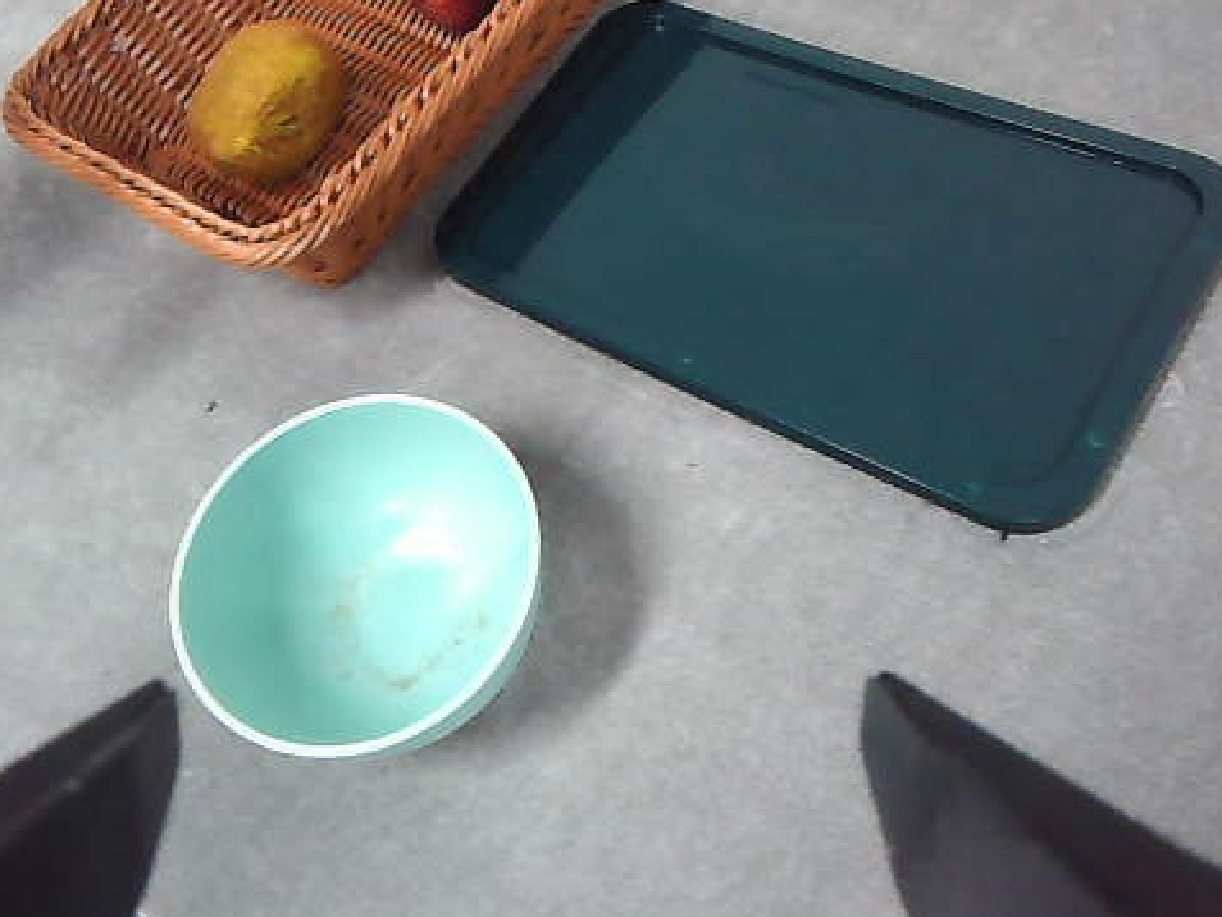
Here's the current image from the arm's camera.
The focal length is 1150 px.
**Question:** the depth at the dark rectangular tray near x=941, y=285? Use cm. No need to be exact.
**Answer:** That's 41 cm.

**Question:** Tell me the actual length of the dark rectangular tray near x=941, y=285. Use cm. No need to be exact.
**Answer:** My estimate is 27 cm.

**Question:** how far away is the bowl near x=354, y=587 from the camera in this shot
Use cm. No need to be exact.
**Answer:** It's about 41 cm away.

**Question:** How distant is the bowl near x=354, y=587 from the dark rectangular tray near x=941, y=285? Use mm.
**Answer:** Around 236 mm, point to point.

